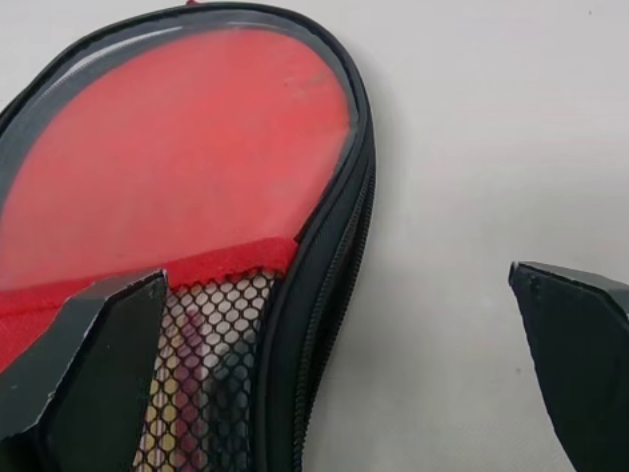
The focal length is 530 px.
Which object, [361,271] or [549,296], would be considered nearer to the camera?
[549,296]

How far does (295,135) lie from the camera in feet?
0.529

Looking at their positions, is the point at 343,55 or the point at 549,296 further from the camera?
the point at 343,55

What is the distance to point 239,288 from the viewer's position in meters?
0.127

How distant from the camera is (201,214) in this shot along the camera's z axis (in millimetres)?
155

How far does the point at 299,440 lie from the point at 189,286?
45mm

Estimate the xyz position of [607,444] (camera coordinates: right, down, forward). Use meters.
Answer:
(0.042, 0.030, 0.078)

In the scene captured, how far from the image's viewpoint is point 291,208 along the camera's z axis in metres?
0.145

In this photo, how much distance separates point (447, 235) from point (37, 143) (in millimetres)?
155

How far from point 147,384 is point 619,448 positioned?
7.3cm

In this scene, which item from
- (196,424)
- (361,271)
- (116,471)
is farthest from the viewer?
(361,271)

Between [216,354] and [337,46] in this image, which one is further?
[337,46]

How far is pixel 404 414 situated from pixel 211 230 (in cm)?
7.2

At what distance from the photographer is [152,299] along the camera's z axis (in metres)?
0.092

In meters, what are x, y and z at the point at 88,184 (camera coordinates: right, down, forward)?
(-0.079, -0.018, 0.178)

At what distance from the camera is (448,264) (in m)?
0.157

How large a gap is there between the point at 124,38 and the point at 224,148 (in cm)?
8.7

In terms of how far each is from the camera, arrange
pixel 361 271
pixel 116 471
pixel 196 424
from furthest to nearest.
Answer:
1. pixel 361 271
2. pixel 196 424
3. pixel 116 471

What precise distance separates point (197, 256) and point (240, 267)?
14 mm

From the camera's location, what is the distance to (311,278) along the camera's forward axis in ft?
0.419

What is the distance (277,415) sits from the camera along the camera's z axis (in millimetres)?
112

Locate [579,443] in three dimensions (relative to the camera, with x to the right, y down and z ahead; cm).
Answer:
(4.1, 3.2, 8.4)

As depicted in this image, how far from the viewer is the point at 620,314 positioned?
7.5 centimetres
